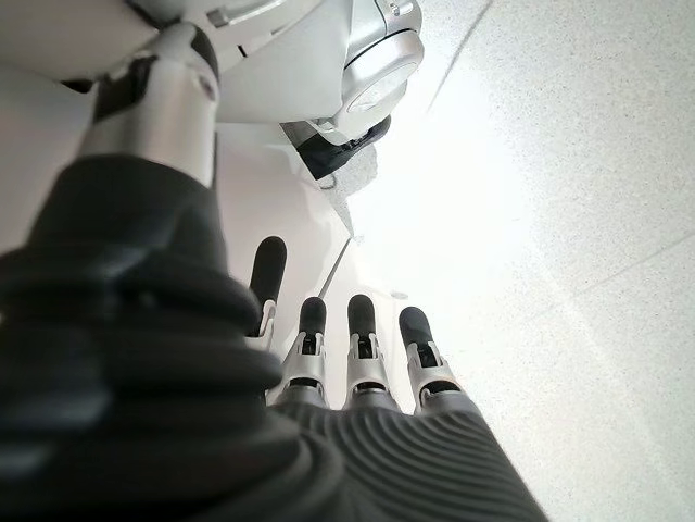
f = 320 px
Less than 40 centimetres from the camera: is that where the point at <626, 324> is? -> nope
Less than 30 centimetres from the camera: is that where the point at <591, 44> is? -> nope
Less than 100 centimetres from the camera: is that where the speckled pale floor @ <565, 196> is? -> yep
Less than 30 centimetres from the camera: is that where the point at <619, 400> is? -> nope
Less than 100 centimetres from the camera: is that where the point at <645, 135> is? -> yep
